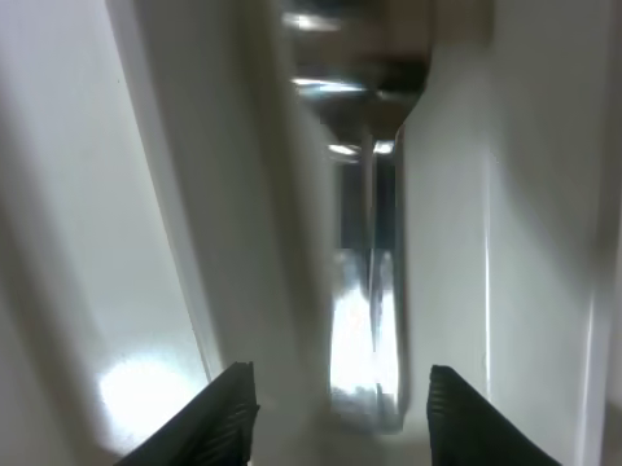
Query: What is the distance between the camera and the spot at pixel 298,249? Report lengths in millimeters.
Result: 150 mm from the camera.
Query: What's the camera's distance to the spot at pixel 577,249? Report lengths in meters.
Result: Maybe 0.143 m.
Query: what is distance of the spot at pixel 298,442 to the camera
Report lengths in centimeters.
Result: Its depth is about 17.5 cm.
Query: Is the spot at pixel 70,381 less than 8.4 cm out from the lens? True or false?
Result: False
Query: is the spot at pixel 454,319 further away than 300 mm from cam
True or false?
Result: False
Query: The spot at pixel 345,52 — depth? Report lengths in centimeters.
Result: Looks like 12.3 cm.
